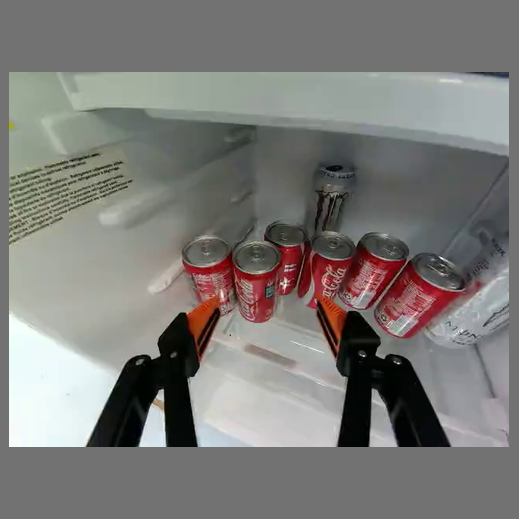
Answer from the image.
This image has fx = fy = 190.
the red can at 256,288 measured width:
4.6 centimetres.
